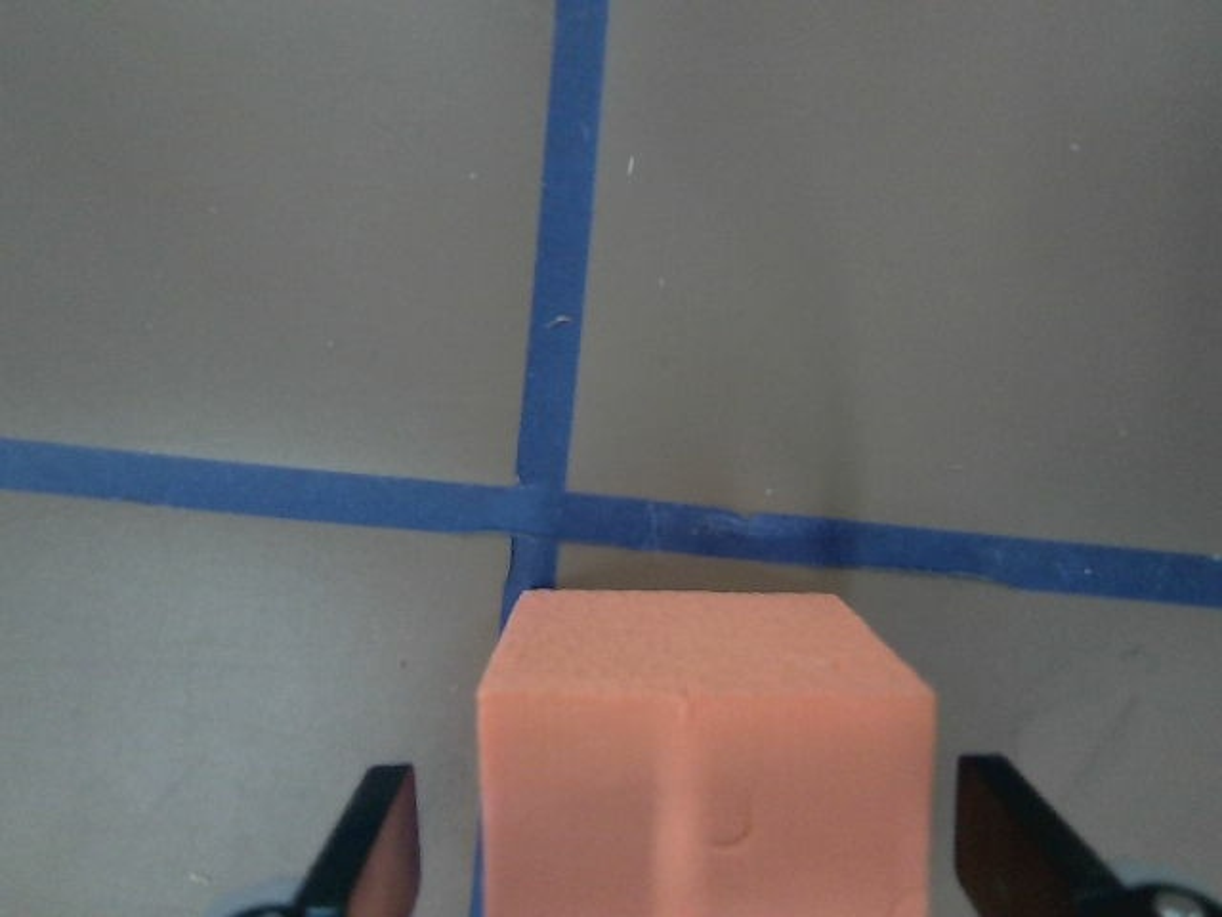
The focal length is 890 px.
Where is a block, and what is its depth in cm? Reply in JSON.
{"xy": [697, 753], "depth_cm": 11.0}
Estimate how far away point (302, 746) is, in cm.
17.4
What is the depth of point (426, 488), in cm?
17.2
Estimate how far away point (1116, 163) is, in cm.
16.6
